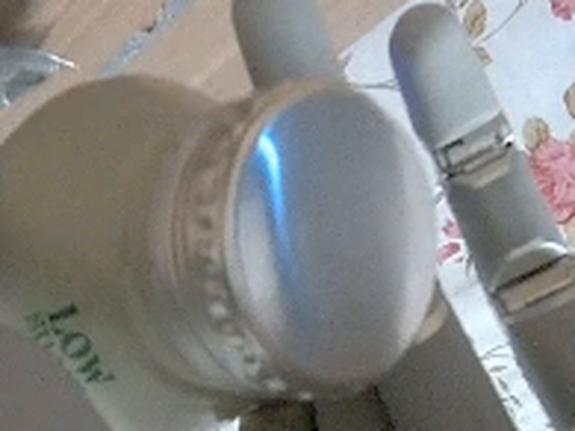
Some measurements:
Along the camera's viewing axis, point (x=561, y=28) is 476 mm out.
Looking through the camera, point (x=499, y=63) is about 494 mm away.
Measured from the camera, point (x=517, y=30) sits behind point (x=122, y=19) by 201 mm.
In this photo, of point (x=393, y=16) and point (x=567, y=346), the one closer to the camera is point (x=567, y=346).
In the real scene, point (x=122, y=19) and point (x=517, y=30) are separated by 304 mm, point to point.
